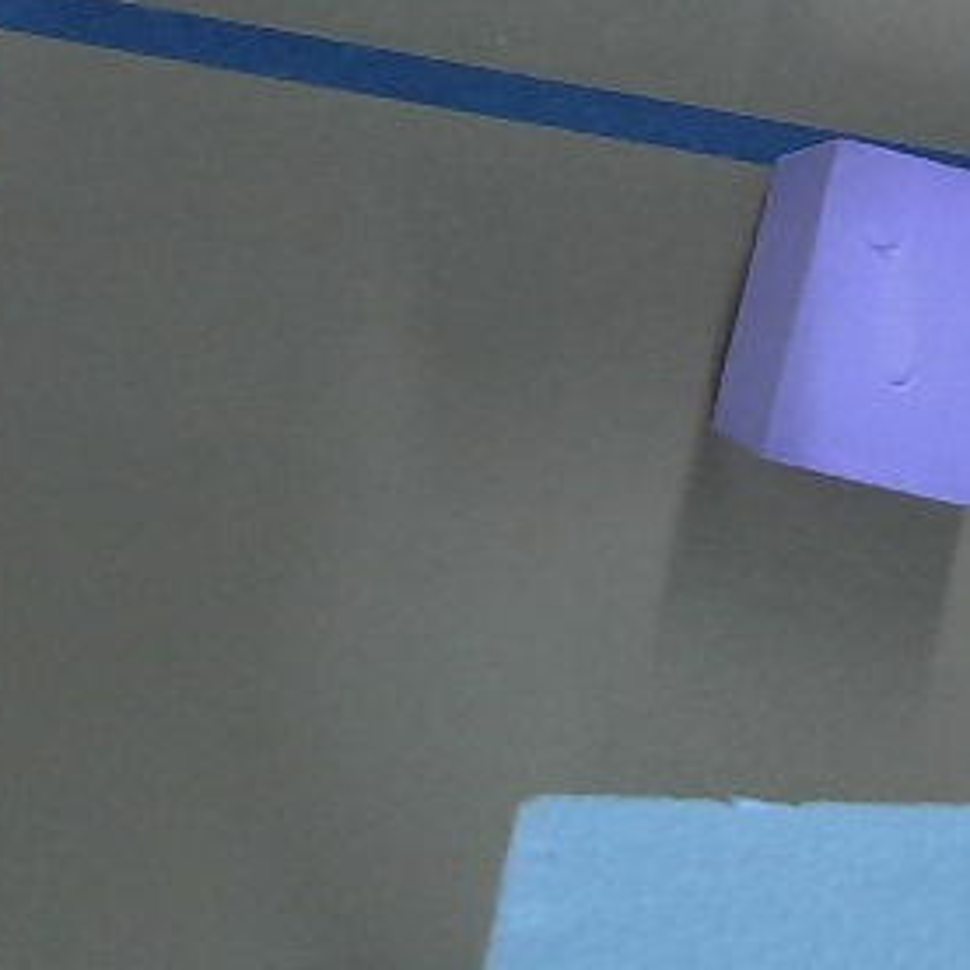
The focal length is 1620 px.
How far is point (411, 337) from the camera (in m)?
0.342
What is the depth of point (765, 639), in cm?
35.2
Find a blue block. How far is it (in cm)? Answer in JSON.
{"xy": [835, 964], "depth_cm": 13.2}
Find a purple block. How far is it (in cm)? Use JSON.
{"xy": [929, 330], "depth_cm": 29.6}
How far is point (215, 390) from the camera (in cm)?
33.6
